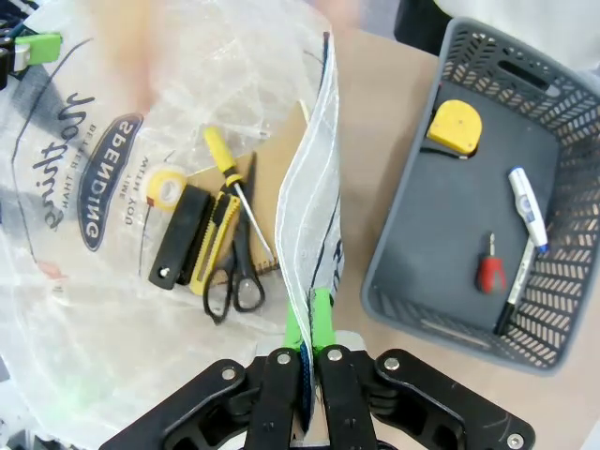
What's the camera's distance to the spot at 238,348, in m?
approximately 0.373 m

Estimate how far from the lens the spot at 378,68 is. (in m)
approximately 0.415 m

The spot at 550,127 is how far from the camera, in m?
approximately 0.356 m

Identify whichever of the spot at 354,318 and the spot at 445,399 lies farther from the camera.
the spot at 354,318

Tell me the distance between the camera and the spot at 358,211. (in m)
approximately 0.400 m

Find the distance between the spot at 358,211 and the spot at 445,399. (in m)
approximately 0.332 m

